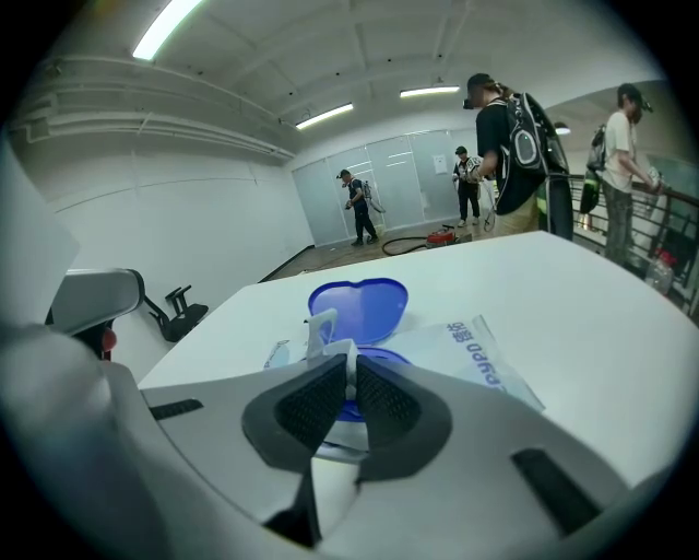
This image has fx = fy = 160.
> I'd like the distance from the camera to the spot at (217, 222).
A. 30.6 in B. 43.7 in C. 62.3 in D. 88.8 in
D. 88.8 in
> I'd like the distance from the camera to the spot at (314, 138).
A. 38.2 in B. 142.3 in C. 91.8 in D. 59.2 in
B. 142.3 in
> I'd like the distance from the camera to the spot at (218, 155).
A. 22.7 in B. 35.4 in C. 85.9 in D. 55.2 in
C. 85.9 in
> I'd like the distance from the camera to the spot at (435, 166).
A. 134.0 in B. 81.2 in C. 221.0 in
A. 134.0 in
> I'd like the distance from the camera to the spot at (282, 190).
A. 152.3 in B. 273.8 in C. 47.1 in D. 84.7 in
A. 152.3 in
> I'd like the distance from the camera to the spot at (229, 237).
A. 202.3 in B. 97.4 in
B. 97.4 in
